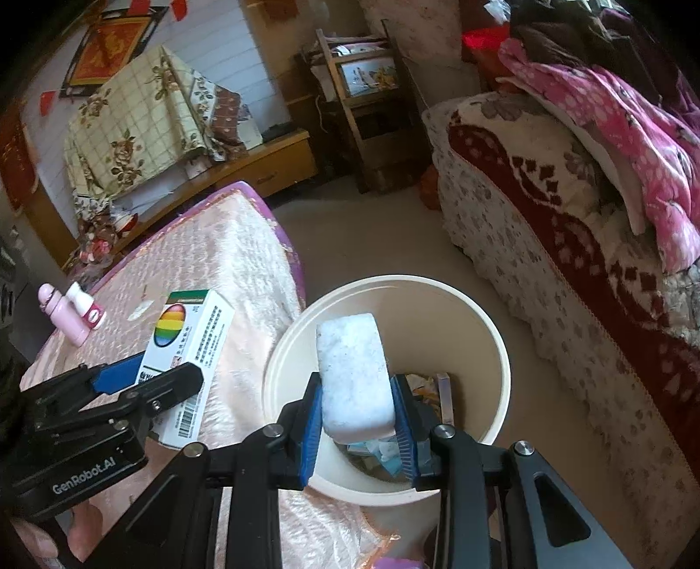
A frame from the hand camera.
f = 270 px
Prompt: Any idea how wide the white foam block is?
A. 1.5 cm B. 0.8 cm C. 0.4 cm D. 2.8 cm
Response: D.

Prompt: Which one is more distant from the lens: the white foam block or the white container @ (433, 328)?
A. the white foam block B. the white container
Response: B.

